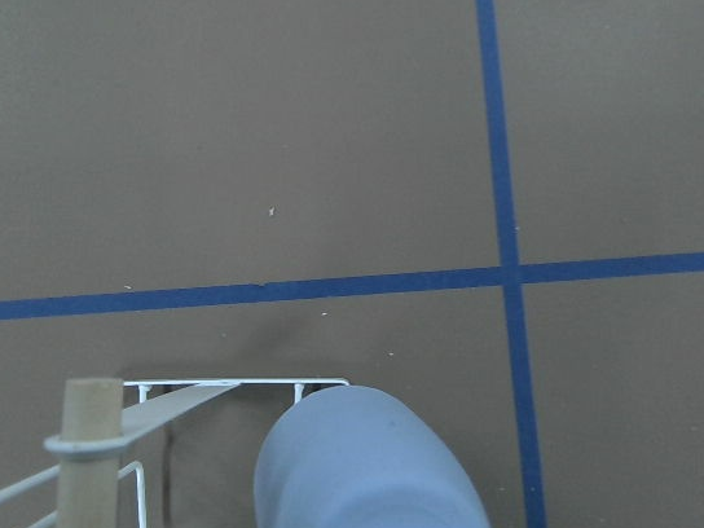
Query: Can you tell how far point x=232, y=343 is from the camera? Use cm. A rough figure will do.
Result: 32 cm
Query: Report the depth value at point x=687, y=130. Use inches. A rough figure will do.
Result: 13 in
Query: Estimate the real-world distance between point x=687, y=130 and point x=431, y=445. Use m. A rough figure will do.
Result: 0.24 m
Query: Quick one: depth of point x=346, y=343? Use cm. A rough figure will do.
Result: 32 cm
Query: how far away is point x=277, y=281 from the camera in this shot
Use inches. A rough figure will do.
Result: 13 in
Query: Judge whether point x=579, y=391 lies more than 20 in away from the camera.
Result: Nope
